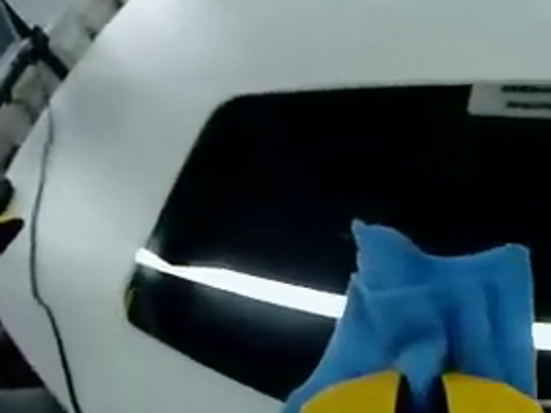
Q: Quick check: how far is the spot at pixel (x=132, y=159) from the spot at pixel (x=436, y=34) (millimetres)?
A: 248 millimeters.
Q: how much behind the spot at pixel (x=404, y=410) is the spot at pixel (x=132, y=159)
(in millimetres)
A: 238 millimeters.
Q: Find the distance between the spot at pixel (x=175, y=145) and the camera. (in millimetres)
A: 298 millimeters.
Q: What is the Euclidean distance between the spot at pixel (x=175, y=145) and the spot at pixel (x=253, y=47) (millimetres)?
A: 99 millimeters.
Q: How far off is the spot at pixel (x=187, y=143) from whoever took this picture (millimetres)?
A: 290 millimeters.
Q: Between the spot at pixel (x=436, y=34) and the spot at pixel (x=253, y=47), what's closest to the camera?
A: The spot at pixel (x=436, y=34).
Q: Estimate how far from the lens the spot at pixel (x=450, y=400) is. (in millimetres)
A: 85 millimeters.
